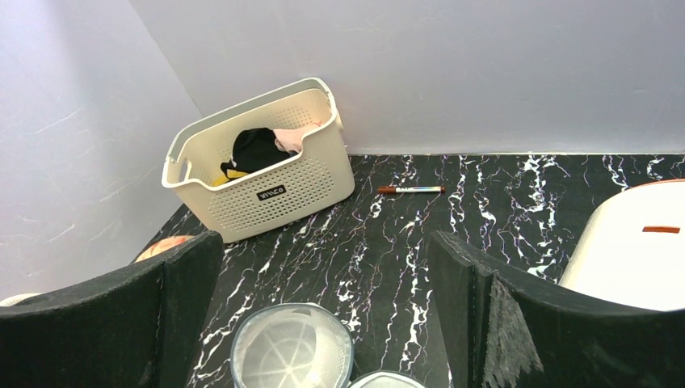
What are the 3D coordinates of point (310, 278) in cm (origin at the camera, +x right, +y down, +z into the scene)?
(-6.0, 14.8, 64.5)

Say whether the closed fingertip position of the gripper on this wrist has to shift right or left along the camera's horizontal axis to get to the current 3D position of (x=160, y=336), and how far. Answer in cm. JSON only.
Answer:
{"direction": "left", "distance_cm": 4.2}

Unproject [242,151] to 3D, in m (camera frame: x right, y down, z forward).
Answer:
(-0.235, -0.108, 0.819)

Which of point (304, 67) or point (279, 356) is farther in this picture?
point (304, 67)

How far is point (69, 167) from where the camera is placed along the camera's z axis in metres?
0.750

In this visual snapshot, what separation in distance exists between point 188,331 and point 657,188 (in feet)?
1.238

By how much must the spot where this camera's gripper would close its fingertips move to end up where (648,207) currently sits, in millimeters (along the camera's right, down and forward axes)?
(266, -9, 143)

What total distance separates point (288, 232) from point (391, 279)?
0.262 metres

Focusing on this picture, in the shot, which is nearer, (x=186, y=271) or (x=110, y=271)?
(x=186, y=271)

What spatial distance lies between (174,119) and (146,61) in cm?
15.5

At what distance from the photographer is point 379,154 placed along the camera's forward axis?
856 mm

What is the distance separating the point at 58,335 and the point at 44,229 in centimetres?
87.4

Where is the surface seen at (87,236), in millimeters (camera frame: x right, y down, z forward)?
(-584, 88, 793)

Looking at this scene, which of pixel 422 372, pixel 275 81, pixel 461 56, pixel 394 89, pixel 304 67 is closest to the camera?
pixel 422 372

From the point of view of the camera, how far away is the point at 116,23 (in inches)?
31.94

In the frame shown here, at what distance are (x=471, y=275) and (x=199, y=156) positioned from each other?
0.842 meters

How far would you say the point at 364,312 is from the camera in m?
0.564

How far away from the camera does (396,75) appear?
731 millimetres

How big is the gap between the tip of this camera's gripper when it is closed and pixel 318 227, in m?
0.588

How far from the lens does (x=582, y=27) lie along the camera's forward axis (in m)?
0.553

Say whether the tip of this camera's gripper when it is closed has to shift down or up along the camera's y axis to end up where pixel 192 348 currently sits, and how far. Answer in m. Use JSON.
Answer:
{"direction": "down", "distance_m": 0.034}

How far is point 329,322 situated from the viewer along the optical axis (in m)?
0.515

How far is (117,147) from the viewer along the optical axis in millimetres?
835

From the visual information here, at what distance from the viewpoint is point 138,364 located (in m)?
0.085

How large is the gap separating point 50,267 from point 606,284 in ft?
3.118

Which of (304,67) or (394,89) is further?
(304,67)

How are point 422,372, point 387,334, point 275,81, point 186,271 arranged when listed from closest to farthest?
point 186,271
point 422,372
point 387,334
point 275,81
